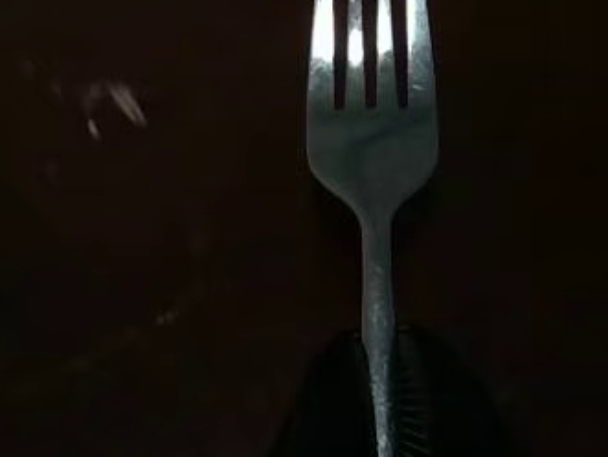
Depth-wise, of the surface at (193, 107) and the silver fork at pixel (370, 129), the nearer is the silver fork at pixel (370, 129).
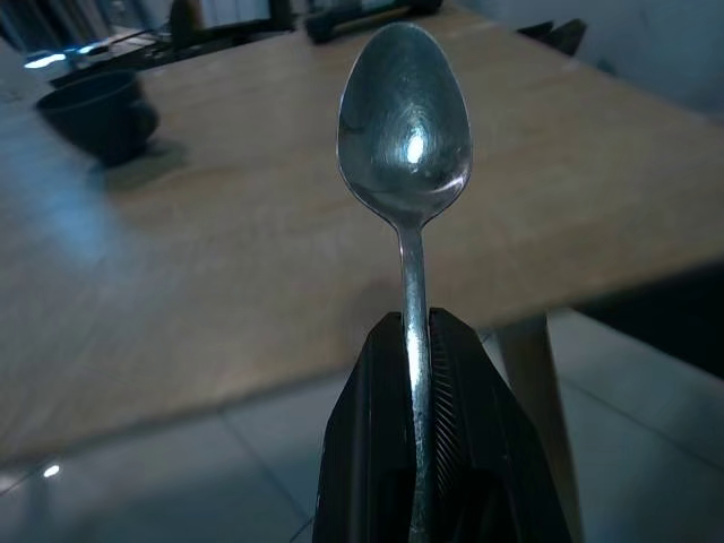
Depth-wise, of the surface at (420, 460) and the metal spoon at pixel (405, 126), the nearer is the surface at (420, 460).
